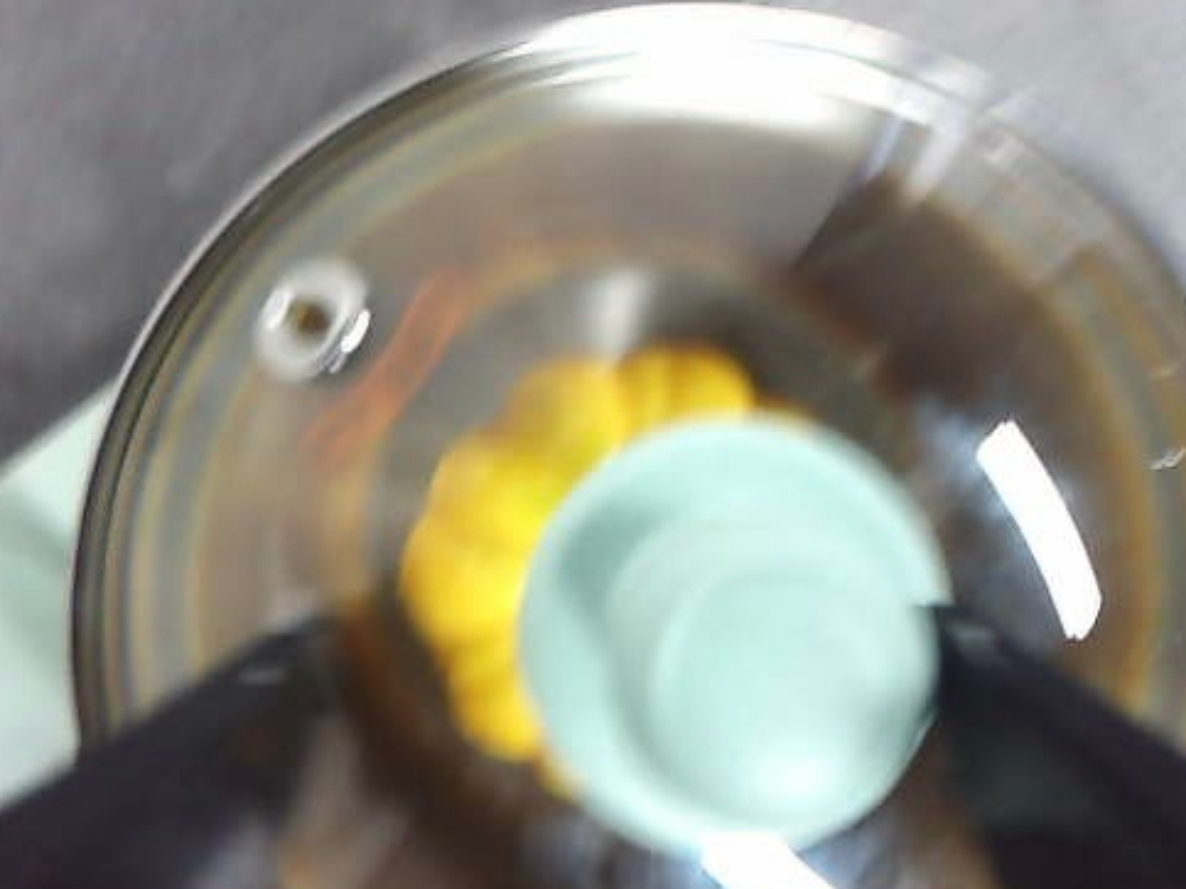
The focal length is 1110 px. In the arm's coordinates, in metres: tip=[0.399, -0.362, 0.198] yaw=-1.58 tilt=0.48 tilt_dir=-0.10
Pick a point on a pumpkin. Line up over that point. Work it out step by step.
Pumpkin: pixel (470, 534)
Spot straight below the gripper: (638, 642)
Error right in the picture ≈ -0.023 m
Error up in the picture ≈ 0.011 m
Picture right, in the arm's axes = (cos(yaw), sin(yaw)) = (cos(-1.58), sin(-1.58)) = (-0.009, -1.000)
Picture up, in the arm's axes = (-sin(yaw), cos(yaw)) = (1.000, -0.009)
Move = error right * picture right + error up * picture up = -0.023 * (-0.009, -1.000) + 0.011 * (1.000, -0.009) = (0.011, 0.023) m
Goal = tip + move = (0.399, -0.362) + (0.011, 0.023) = (0.410, -0.339) m
Distance to move = sqrt(0.011^2 + 0.023^2) = 0.025 m
Lined up to begin with (within 0.02 m)? 0.025 >= 0.02, so no
